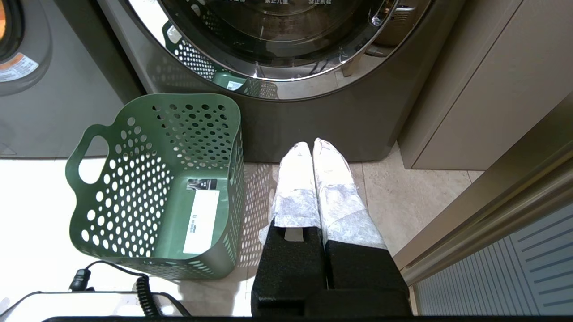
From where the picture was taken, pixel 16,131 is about 0.818 m away.
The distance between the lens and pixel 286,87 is 0.629 m.
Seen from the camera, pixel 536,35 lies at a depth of 0.507 m.
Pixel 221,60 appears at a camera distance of 0.581 m.
